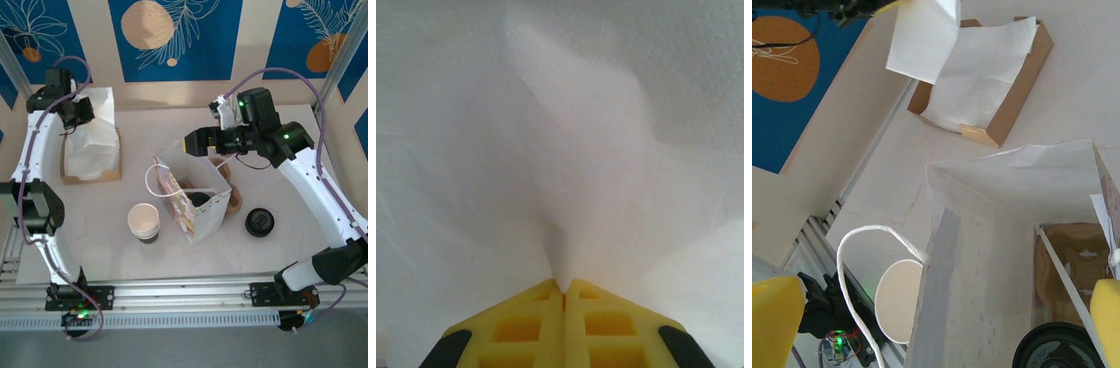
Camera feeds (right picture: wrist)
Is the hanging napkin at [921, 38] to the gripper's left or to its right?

left

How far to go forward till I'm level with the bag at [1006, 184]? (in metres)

0.142

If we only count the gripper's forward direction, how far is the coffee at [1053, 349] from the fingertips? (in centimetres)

9.2

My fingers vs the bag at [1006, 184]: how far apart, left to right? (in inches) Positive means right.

1.8

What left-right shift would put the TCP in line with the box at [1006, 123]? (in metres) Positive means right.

0.098

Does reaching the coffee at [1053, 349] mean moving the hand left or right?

right

